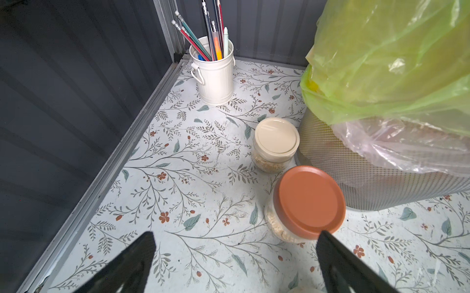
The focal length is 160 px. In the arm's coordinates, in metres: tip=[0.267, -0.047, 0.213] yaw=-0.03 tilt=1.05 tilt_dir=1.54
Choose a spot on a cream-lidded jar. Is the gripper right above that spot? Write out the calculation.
Cream-lidded jar: pixel (276, 138)
Where the gripper would land: (233, 253)
Offset right in the image ~ 0.073 m
Offset up in the image ~ 0.157 m
Image right, in the arm's axes = (cos(yaw), sin(yaw)) = (cos(-0.03), sin(-0.03)) = (1.000, -0.030)
Image up, in the arm's axes = (-sin(yaw), cos(yaw)) = (0.030, 1.000)
Move = offset right * image right + offset up * image up = 0.073 * (1.000, -0.030) + 0.157 * (0.030, 1.000) = (0.078, 0.155) m
Goal = tip + move = (0.267, -0.047) + (0.078, 0.155) = (0.345, 0.108) m
Distance to move = sqrt(0.078**2 + 0.155**2) = 0.174 m
Lined up (within 0.02 m)? 0.174 >= 0.02, so no
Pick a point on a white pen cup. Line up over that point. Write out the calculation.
White pen cup: pixel (214, 75)
Where the gripper would land: (233, 253)
Offset right in the image ~ -0.042 m
Offset up in the image ~ 0.301 m
Image right, in the arm's axes = (cos(yaw), sin(yaw)) = (cos(-0.03), sin(-0.03)) = (1.000, -0.030)
Image up, in the arm's axes = (-sin(yaw), cos(yaw)) = (0.030, 1.000)
Move = offset right * image right + offset up * image up = -0.042 * (1.000, -0.030) + 0.301 * (0.030, 1.000) = (-0.033, 0.302) m
Goal = tip + move = (0.267, -0.047) + (-0.033, 0.302) = (0.234, 0.255) m
Distance to move = sqrt((-0.033)**2 + 0.302**2) = 0.304 m
Lined up before the move (within 0.02 m)? 0.304 >= 0.02, so no
